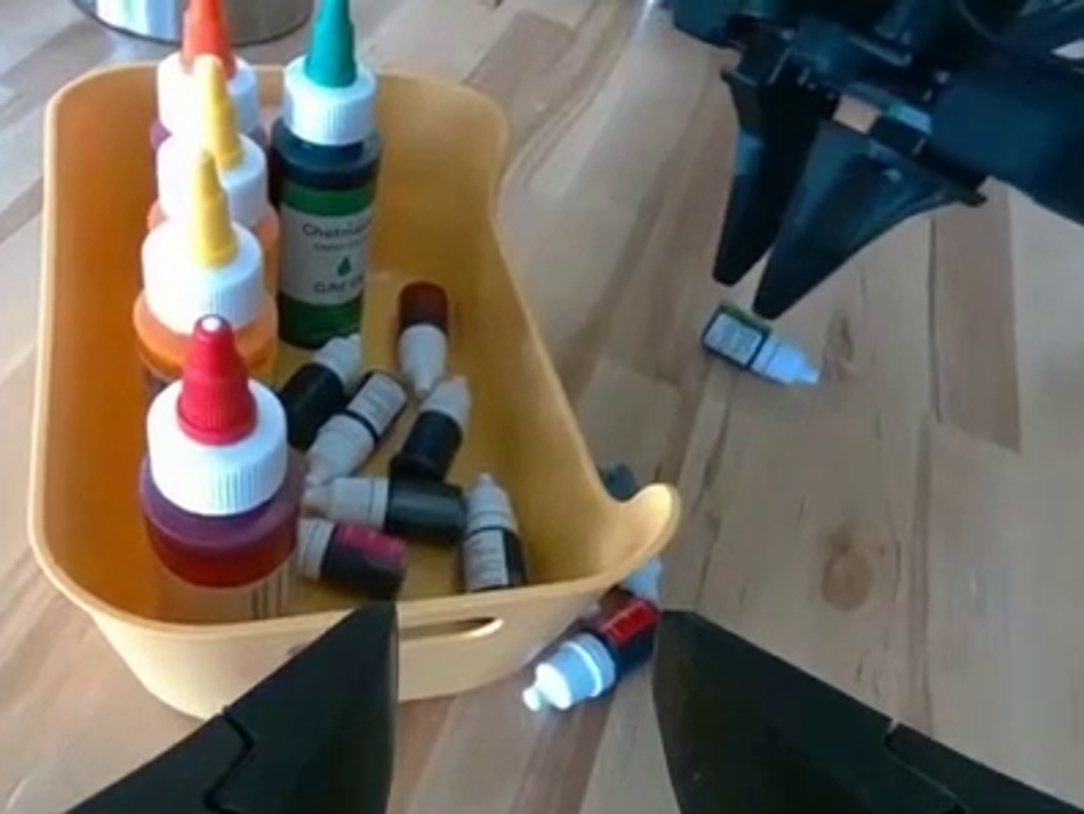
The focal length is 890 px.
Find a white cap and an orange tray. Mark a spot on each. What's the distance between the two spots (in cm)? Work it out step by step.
White cap: at (326, 113), depth ≈ 24.8 cm
Orange tray: at (593, 536), depth ≈ 23.2 cm
Offset in the image plane ≈ 13.9 cm
Depth offset = 24.8 − 23.2 = 1.6 cm
Total distance = √(offset in the image plane² + depth offset²) = √(13.9² + 1.6²) = 14.0 cm
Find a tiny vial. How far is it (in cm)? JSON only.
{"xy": [490, 564], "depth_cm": 25.8}
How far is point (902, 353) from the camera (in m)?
0.39
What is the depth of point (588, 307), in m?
0.37
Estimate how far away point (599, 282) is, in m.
0.38
